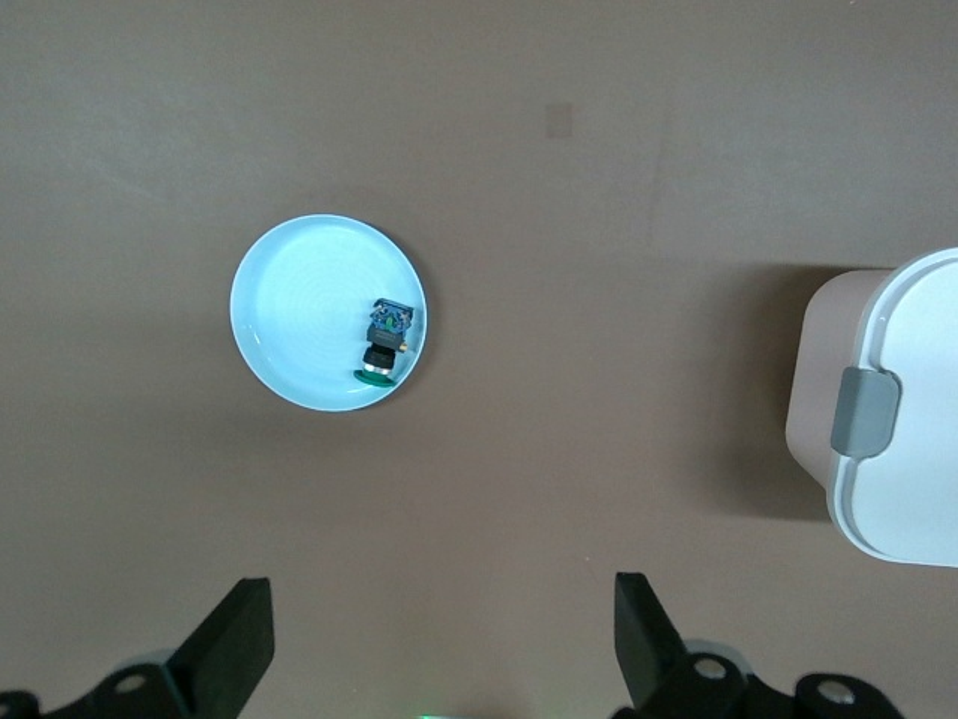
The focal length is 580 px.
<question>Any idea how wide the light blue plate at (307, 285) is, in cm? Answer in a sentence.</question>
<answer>I'd estimate 18.4cm.</answer>
